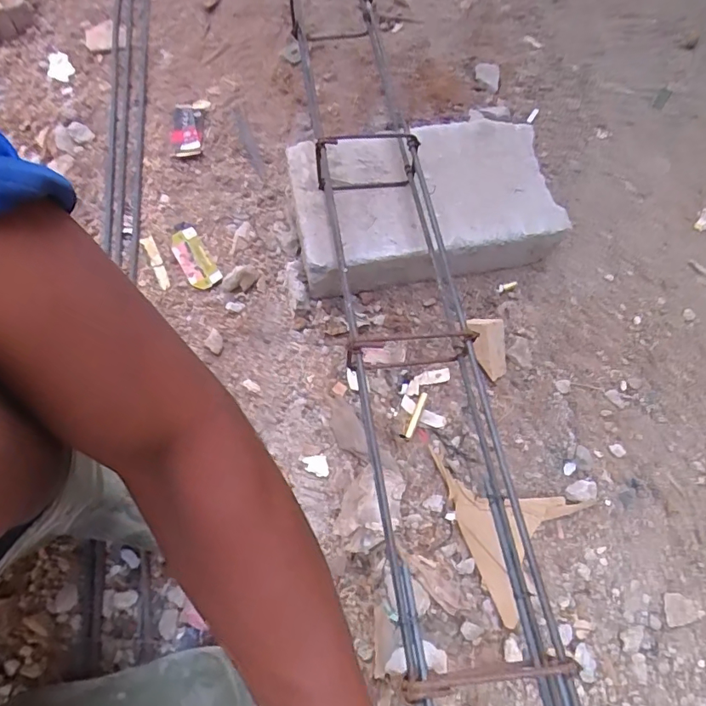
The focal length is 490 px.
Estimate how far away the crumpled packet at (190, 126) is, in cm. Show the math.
Edge pixels: (193, 103), (184, 158)
Real size ≈ 8.5 cm
Size in the image = √((193 − 184)² + (158 − 103)²) = 56 px
Distance = focal length × real size / size in the image = 490 × 8.5 / 56 = 74.4 cm
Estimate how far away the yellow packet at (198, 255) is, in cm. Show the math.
Edge pixels: (176, 230), (211, 288)
Real size ≈ 9.1 cm
Size in the image = √((211 − 176)² + (288 − 230)²) = 68 px
Distance = focal length × real size / size in the image = 490 × 9.1 / 68 = 65.6 cm
